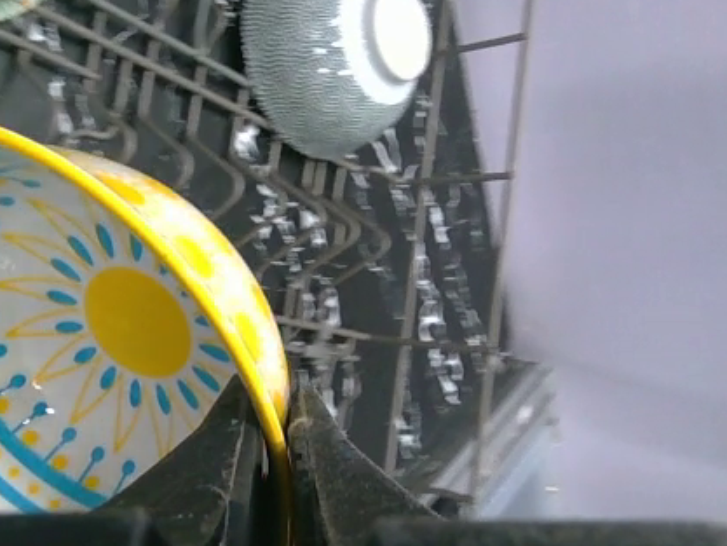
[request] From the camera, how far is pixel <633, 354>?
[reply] Approximately 61.1 centimeters
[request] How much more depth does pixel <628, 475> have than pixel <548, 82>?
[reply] Approximately 9.4 centimeters
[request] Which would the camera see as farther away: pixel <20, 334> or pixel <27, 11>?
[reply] Pixel <27, 11>
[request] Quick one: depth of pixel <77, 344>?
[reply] Approximately 17.1 centimeters
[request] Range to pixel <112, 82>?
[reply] Approximately 29.6 centimeters
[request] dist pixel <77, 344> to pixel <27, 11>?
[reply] Approximately 16.5 centimeters
